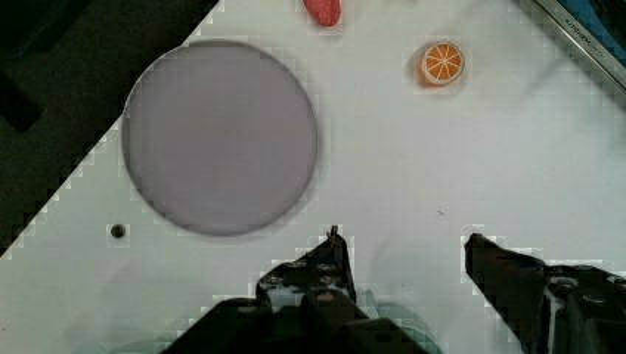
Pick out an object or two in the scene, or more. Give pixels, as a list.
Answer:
- round lilac plate [220, 136]

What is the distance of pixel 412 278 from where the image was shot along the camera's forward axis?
516 mm

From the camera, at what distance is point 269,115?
1.607 ft

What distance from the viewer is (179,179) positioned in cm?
48.3

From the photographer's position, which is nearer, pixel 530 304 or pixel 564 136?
pixel 530 304

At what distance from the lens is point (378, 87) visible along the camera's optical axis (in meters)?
0.518

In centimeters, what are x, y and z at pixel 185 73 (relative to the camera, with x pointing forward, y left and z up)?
(48.4, 14.2, 10.7)

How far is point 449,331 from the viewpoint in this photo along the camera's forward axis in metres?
0.515

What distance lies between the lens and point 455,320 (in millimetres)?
516

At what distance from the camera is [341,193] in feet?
1.687

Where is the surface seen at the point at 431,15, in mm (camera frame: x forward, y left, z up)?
(523, -127, 181)

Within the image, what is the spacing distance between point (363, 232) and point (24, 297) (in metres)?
0.376

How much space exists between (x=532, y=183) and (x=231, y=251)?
349 mm

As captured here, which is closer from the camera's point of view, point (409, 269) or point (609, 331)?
point (609, 331)

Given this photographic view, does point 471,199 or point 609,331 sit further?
point 471,199

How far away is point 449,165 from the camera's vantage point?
20.47 inches

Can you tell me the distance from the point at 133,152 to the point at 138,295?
0.156 metres

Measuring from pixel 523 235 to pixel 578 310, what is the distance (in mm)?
447
